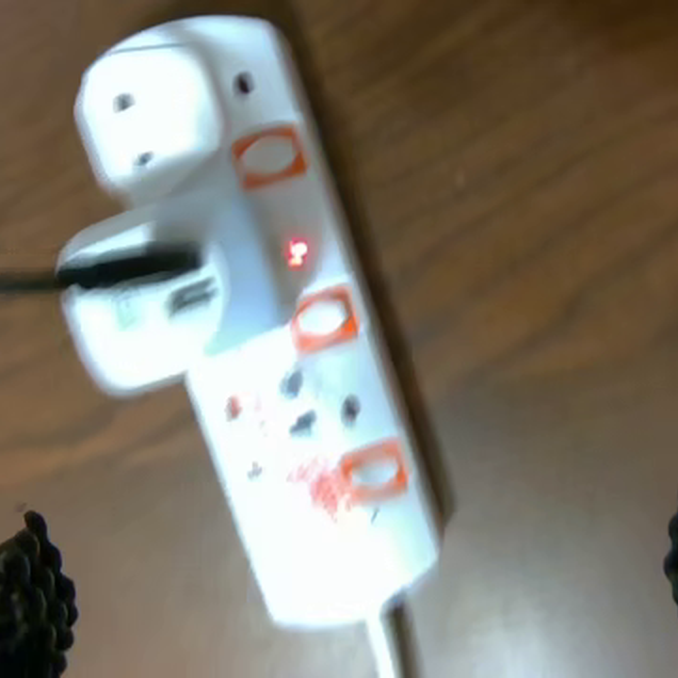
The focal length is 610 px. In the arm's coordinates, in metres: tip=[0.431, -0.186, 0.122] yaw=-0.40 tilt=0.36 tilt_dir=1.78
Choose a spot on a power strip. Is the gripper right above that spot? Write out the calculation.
Power strip: pixel (258, 326)
Where the gripper would land: (425, 386)
Offset right in the picture ~ -0.043 m
Offset up in the picture ~ 0.026 m
Picture right, in the arm's axes = (cos(yaw), sin(yaw)) = (cos(-0.40), sin(-0.40)) = (0.921, -0.389)
Picture up, in the arm's axes = (-sin(yaw), cos(yaw)) = (0.389, 0.921)
Move = offset right * picture right + offset up * picture up = -0.043 * (0.921, -0.389) + 0.026 * (0.389, 0.921) = (-0.029, 0.041) m
Target = tip + move = (0.431, -0.186) + (-0.029, 0.041) = (0.402, -0.145) m
Length of the move = sqrt((-0.029)**2 + 0.041**2) = 0.050 m
Lined up (within 0.02 m)? 0.050 >= 0.02, so no
